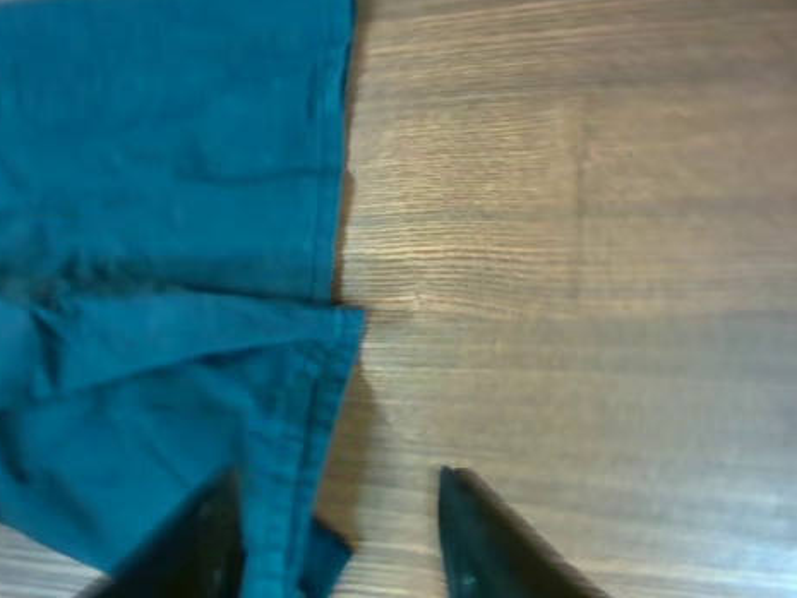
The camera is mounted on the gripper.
Measured left/right from the fingertips, the blue fabric at x=86, y=343 sits 13.4 cm left.
